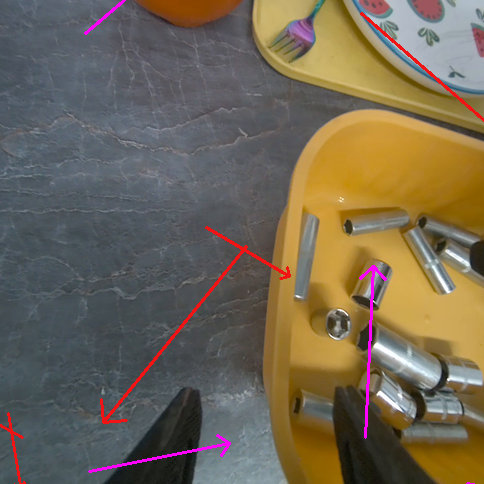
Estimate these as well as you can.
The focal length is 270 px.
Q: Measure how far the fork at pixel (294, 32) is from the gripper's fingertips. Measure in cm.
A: ~22.4 cm.
